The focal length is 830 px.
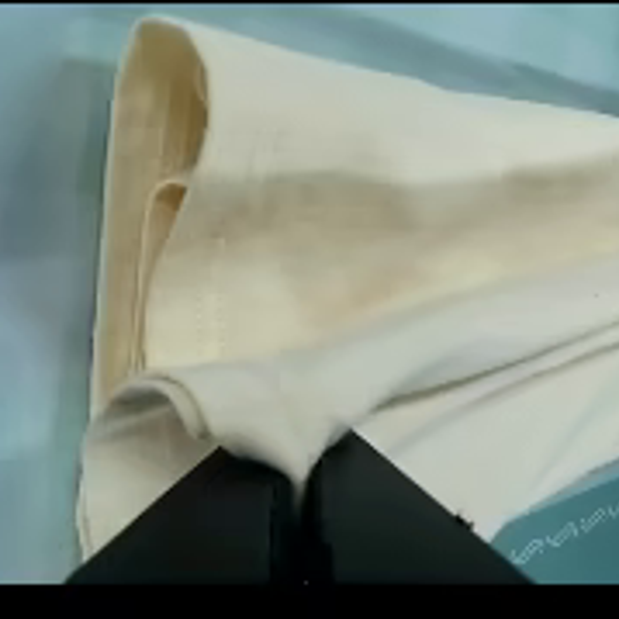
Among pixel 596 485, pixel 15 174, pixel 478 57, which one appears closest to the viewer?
pixel 15 174

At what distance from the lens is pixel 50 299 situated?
171mm

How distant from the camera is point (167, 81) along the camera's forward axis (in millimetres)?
182

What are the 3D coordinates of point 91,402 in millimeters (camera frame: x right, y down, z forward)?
(-48, 20, 182)

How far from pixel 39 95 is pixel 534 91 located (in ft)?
0.629

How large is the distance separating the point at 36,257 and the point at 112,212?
0.065 feet

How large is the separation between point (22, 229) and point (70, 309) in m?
0.020

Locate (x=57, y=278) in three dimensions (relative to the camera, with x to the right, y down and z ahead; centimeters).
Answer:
(-5.2, -0.6, 17.1)

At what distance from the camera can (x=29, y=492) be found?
0.574 feet

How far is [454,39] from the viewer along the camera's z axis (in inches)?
10.07

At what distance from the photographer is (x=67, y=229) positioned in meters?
0.171

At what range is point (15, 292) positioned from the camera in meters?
0.165

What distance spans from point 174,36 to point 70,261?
0.175 feet

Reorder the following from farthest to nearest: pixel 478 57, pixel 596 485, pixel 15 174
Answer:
1. pixel 596 485
2. pixel 478 57
3. pixel 15 174

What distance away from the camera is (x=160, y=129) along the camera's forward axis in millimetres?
182

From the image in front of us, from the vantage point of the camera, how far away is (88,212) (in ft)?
0.571

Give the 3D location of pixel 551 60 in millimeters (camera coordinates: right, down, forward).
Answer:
(88, -90, 300)

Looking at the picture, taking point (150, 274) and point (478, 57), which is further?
point (478, 57)

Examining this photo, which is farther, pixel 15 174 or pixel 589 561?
pixel 589 561

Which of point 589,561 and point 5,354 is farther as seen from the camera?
point 589,561

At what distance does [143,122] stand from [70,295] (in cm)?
4.0

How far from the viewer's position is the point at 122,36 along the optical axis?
0.174m
